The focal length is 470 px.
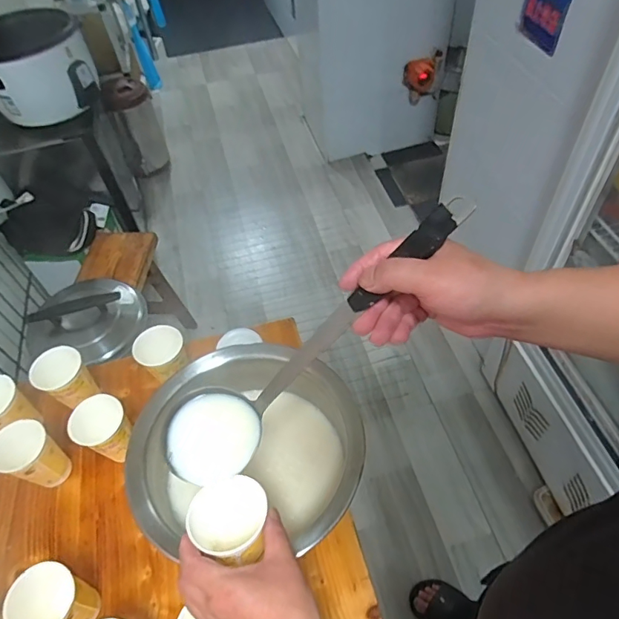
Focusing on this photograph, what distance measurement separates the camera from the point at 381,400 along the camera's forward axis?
1.474 meters

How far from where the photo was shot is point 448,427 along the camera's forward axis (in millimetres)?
1433

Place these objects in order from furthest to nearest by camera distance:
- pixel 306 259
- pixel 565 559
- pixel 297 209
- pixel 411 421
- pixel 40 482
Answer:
pixel 297 209 > pixel 306 259 > pixel 411 421 > pixel 40 482 > pixel 565 559

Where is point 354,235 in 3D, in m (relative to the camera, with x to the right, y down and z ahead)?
(0.187, -0.304, 1.950)

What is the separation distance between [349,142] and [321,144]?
171mm

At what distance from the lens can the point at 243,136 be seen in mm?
2434

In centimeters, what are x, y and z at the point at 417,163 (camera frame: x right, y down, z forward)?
(53.0, -71.1, 231.9)

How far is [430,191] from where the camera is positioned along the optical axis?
2.285 m

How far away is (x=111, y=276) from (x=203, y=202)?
85.2 centimetres

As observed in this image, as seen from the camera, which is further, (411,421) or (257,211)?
(257,211)

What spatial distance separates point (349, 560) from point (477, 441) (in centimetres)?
90.8

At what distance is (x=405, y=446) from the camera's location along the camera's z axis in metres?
1.391

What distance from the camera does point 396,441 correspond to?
1.409 meters

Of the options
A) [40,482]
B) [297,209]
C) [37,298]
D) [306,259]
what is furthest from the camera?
[297,209]

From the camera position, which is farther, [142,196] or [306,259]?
[142,196]

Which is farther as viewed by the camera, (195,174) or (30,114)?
(195,174)

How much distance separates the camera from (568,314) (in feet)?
1.134

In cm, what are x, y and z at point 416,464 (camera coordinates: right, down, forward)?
(31.7, 46.2, 136.0)

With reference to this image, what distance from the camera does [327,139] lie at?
2.240m

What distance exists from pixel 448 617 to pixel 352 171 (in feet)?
5.932

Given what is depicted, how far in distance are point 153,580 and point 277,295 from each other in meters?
1.248

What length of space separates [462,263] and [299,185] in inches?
77.25

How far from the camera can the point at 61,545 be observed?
0.673 m
